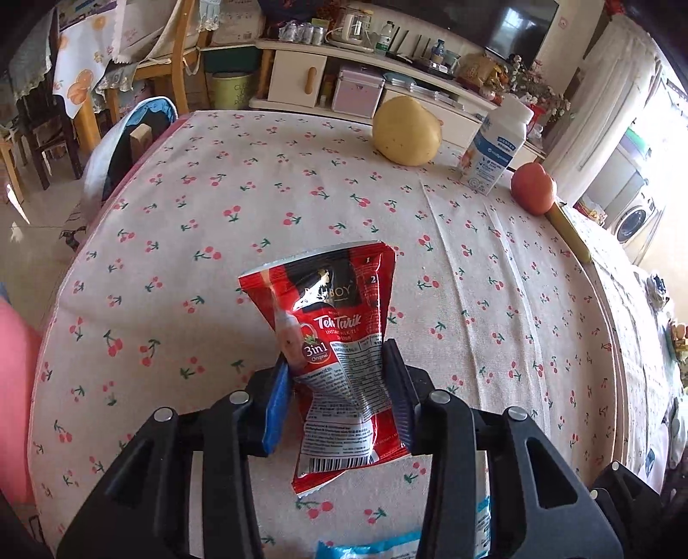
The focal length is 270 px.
Where in the image do you see a cherry-print tablecloth, and how far from the camera (in mm)?

(x=215, y=194), 190 millimetres

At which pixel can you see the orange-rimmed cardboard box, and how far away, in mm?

not visible

Find the distance between the point at (x=471, y=308) and the camera.

184 millimetres

Is there a chair in this image? Return a boolean.

true

At which pixel can you see the red apple, and how far away, in mm?

(x=532, y=189), 286 millimetres

Point to a yellow pear.

(x=406, y=131)

